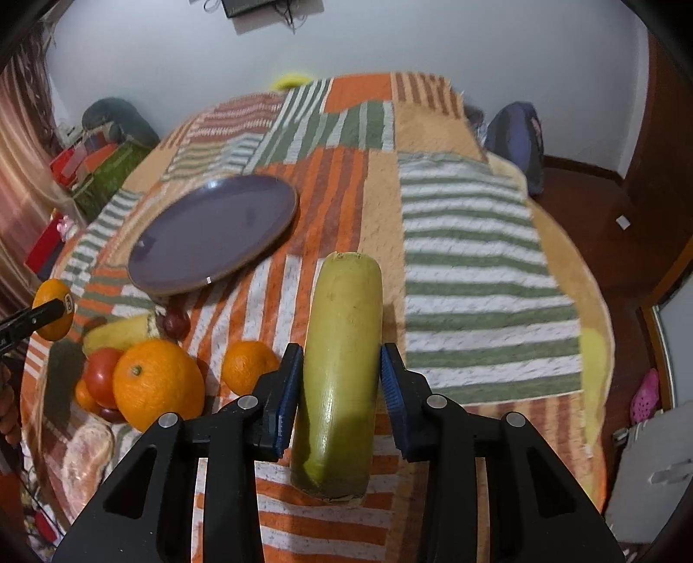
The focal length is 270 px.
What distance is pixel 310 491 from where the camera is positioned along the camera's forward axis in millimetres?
77

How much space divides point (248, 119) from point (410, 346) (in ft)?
1.634

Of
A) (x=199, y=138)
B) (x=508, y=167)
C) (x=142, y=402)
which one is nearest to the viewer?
(x=142, y=402)

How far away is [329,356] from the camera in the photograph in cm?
10.1

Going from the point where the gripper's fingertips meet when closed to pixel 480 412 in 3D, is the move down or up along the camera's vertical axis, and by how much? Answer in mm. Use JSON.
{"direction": "down", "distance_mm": 34}

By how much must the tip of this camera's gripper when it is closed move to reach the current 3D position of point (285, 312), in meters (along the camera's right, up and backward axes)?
(-0.039, 0.018, -0.060)

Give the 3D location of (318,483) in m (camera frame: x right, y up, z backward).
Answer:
(-0.007, -0.071, -0.077)

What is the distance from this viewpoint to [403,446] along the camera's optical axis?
0.066 meters

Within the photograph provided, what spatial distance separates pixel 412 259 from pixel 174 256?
229 millimetres

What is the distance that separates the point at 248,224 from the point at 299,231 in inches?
2.50

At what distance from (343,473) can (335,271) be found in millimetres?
86

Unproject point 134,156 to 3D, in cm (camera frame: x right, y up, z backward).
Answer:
(-121.6, 77.5, -110.3)

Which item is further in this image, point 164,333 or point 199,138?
point 199,138

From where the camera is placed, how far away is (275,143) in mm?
364

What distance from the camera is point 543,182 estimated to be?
913mm

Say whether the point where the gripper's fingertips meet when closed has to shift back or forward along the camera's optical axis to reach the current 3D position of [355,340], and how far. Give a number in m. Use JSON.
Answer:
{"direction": "back", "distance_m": 0.024}

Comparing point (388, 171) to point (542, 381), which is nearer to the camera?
point (542, 381)

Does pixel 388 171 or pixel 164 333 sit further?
pixel 388 171

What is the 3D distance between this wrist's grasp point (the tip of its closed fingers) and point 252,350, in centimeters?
5.4

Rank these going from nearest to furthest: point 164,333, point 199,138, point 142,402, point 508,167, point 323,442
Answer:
point 323,442 → point 142,402 → point 164,333 → point 508,167 → point 199,138

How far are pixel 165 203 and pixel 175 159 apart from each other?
0.137 metres

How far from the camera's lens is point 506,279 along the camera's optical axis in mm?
164

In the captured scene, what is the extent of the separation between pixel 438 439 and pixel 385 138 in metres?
0.336

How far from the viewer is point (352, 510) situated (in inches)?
4.06

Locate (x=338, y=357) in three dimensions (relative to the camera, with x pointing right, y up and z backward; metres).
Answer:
(0.000, -0.027, -0.101)

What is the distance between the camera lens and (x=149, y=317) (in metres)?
0.171

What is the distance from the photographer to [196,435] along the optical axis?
0.202 feet
